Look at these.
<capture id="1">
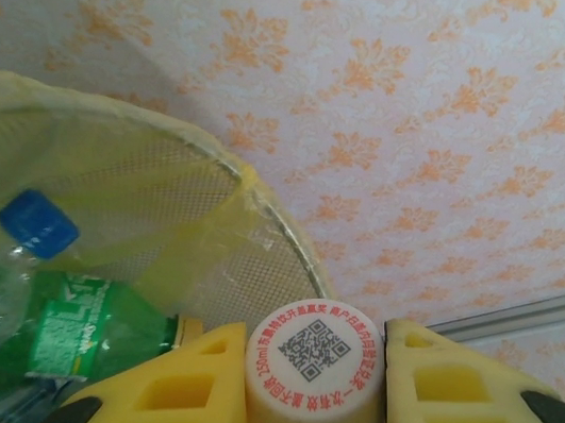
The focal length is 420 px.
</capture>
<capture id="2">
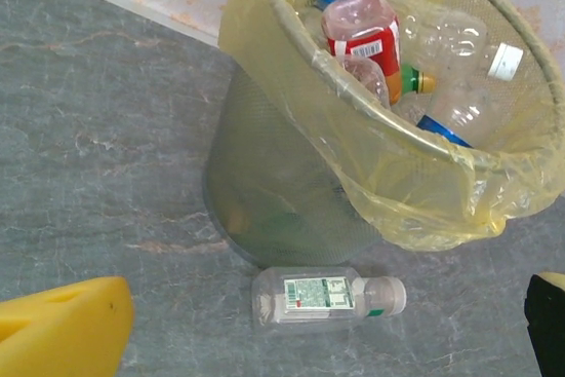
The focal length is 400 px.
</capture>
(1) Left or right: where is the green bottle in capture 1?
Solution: Left.
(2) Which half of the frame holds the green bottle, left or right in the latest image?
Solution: Right.
